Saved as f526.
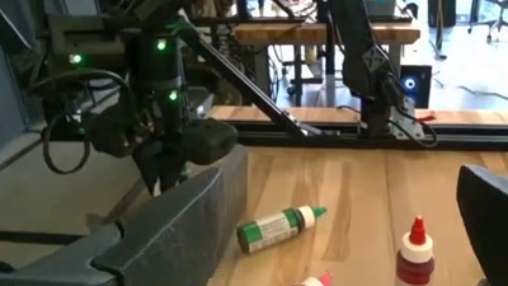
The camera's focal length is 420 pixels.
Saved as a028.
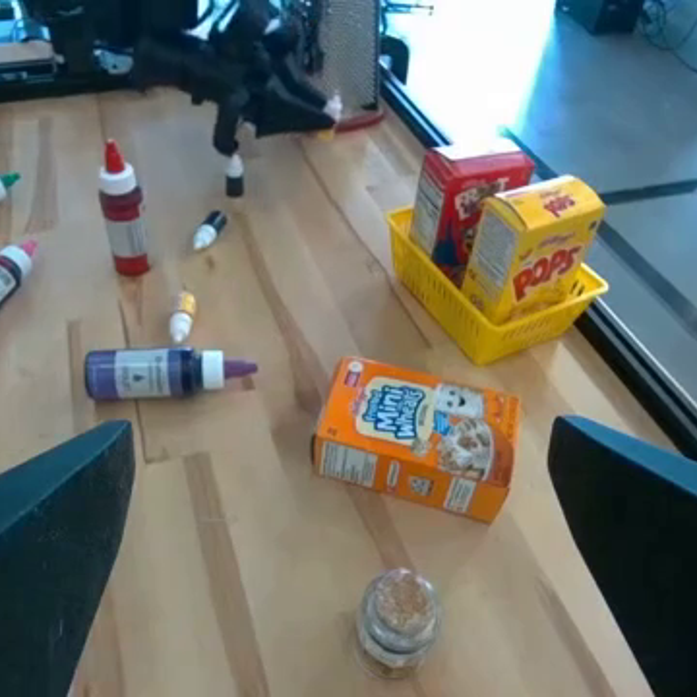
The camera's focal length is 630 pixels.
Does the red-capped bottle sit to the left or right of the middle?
left

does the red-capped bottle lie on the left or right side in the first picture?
right

